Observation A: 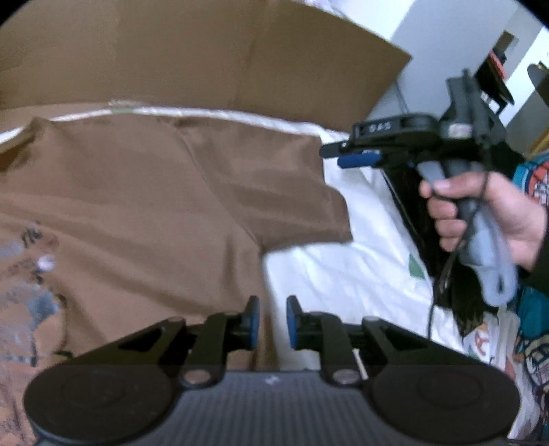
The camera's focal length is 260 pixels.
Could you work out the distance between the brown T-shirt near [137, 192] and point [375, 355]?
21.7 centimeters

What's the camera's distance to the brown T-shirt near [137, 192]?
20.1 centimeters

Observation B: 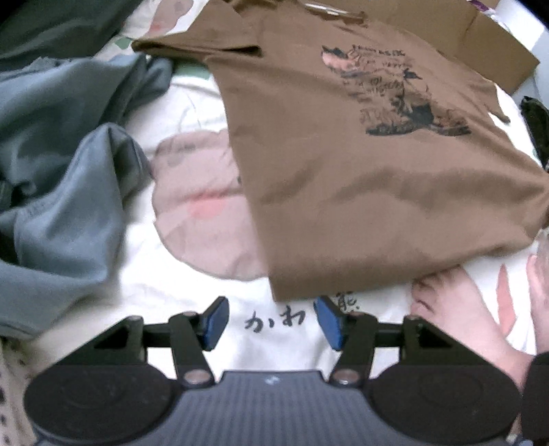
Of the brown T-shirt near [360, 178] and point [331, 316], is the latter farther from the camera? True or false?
false

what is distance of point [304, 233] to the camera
20.4 centimeters

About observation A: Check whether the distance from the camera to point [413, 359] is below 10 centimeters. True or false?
true

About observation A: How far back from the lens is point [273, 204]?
24.8 centimeters

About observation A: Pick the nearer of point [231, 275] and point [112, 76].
point [231, 275]

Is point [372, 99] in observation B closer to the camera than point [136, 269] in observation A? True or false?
false

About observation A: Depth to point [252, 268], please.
19.9 centimeters

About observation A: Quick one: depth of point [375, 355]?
7.3 centimeters

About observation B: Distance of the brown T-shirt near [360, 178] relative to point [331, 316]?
16.5 centimeters

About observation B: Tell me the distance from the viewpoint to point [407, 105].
28.2 centimeters

